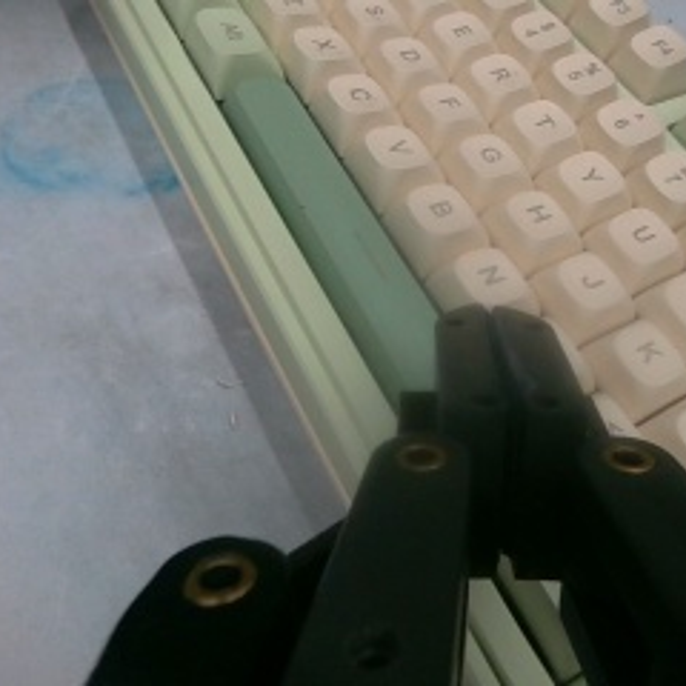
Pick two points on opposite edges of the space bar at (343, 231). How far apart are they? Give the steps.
True span ≈ 1.6 cm
Edge pixels: (303, 255), (373, 215)
Apparent span = sqrt((373 - 303)^2 + (255 - 215)^2) = 81 px
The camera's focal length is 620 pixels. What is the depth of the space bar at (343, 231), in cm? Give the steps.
Depth = focal length * true span / apparent span = 620 * 1.6 / 81 = 12.2 cm
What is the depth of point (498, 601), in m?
0.083
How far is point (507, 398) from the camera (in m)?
0.081
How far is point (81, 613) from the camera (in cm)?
10.4
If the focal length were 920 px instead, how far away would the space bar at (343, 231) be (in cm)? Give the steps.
Depth = focal length * true span / apparent span = 920 * 1.6 / 81 = 18.2 cm
